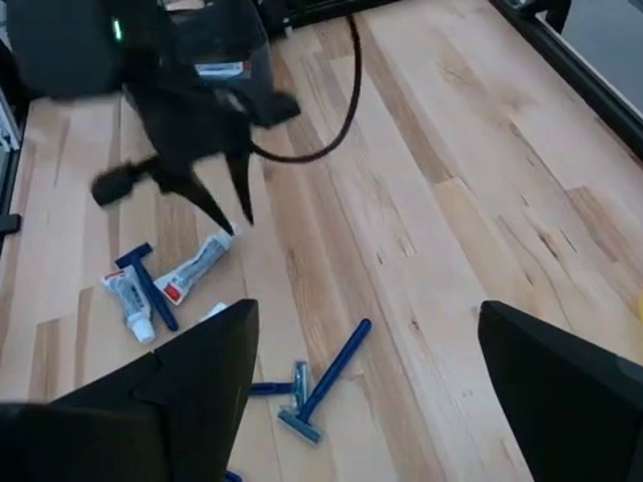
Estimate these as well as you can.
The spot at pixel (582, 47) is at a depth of 1.866 m.
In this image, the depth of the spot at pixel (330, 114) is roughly 0.573 m.
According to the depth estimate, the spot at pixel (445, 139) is 0.522 m from the camera.
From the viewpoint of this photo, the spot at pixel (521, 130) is 0.514 m away.
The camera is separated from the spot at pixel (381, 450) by 0.346 m.
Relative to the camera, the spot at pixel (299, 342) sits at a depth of 0.405 m.
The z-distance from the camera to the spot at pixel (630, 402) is 0.059 m.
